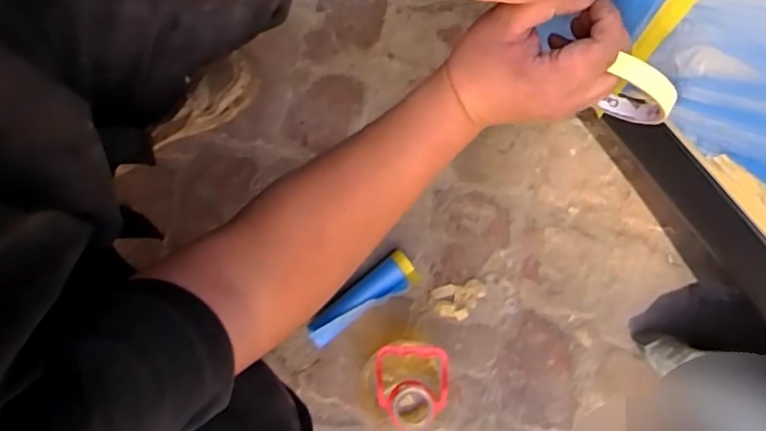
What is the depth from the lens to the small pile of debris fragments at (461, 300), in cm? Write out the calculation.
Edge pixels: (429, 302), (486, 290)
Actual size across the view ≈ 7.8 cm
Size in the image = √((486 - 429)² + (302 - 290)²) = 58 px
Focal length ≈ 580 px
Depth = focal length × actual size / size in the image = 580 × 7.8 / 58 = 78.0 cm
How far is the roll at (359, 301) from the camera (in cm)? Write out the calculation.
Edge pixels: (312, 342), (411, 261)
Actual size across the view ≈ 16.8 cm
Size in the image = √((411 - 312)² + (342 - 261)²) = 128 px
Depth = focal length × actual size / size in the image = 580 × 16.8 / 128 = 76.1 cm
